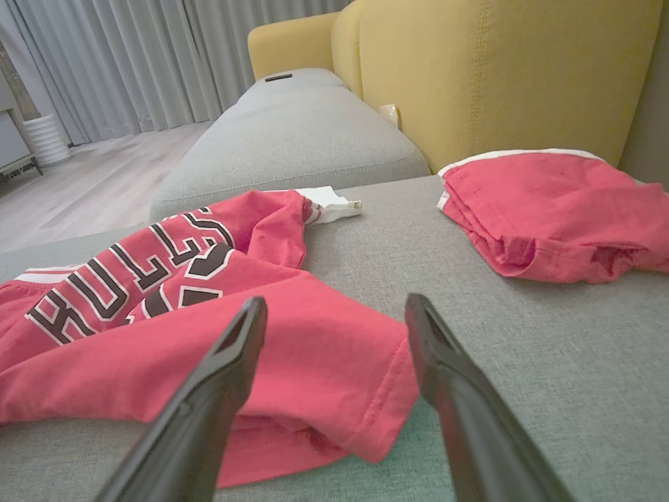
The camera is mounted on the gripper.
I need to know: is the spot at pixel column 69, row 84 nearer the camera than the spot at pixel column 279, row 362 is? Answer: No
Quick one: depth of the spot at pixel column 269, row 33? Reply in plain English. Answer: Maybe 259.6cm.
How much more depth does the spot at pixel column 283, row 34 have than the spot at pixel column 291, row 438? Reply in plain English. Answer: About 241.2cm further away.
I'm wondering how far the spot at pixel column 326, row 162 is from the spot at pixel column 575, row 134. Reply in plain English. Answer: I get 42.2cm.
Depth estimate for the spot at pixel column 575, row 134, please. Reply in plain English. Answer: 57.6cm.
